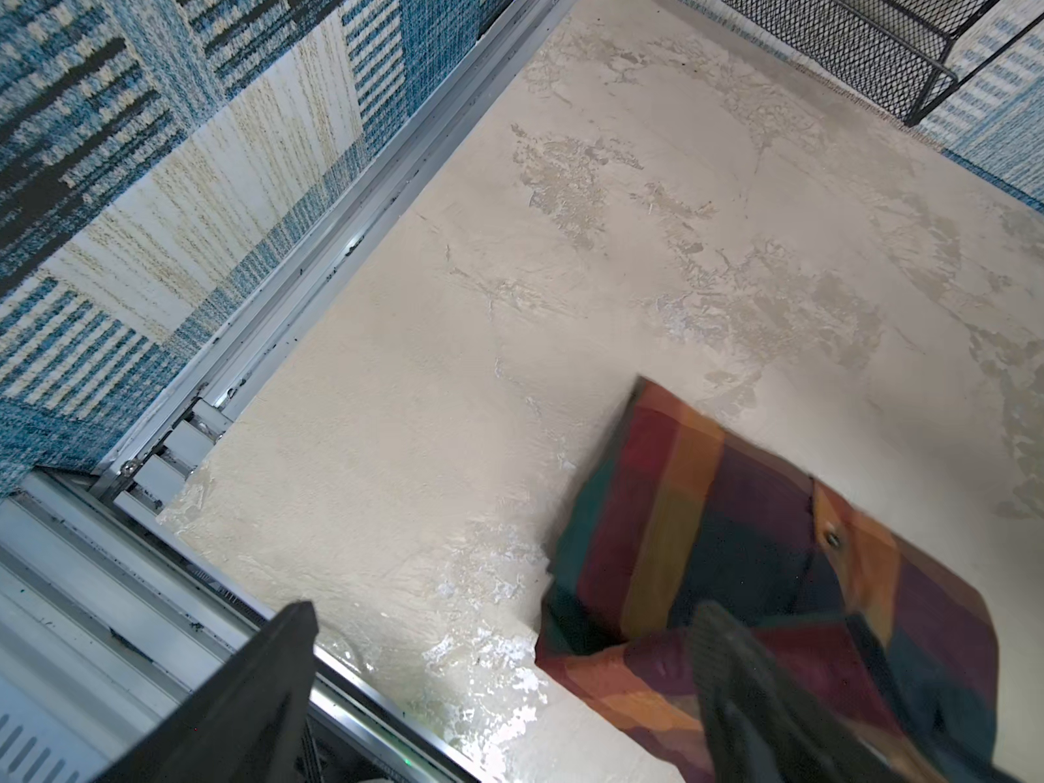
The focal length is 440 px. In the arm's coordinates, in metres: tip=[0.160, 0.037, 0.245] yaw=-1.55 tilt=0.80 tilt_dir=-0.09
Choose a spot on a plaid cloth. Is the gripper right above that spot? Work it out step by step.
Plaid cloth: at (697, 520)
Spot straight below the gripper: (458, 565)
Gap right in the image ≈ 0.174 m
Gap up in the image ≈ 0.028 m
Image right, in the arm's axes = (cos(yaw), sin(yaw)) = (cos(-1.55), sin(-1.55)) = (0.021, -1.000)
Image up, in the arm's axes = (-sin(yaw), cos(yaw)) = (1.000, 0.021)
Move = gap right × image right + gap up × image up = 0.174 × (0.021, -1.000) + 0.028 × (1.000, 0.021) = (0.032, -0.173) m
Goal = tip + move = (0.160, 0.037) + (0.032, -0.173) = (0.192, -0.136) m
Length of the move = √(0.032² + (-0.173)²) = 0.176 m
Lined up (within 0.02 m)? 0.176 ≥ 0.02, so no
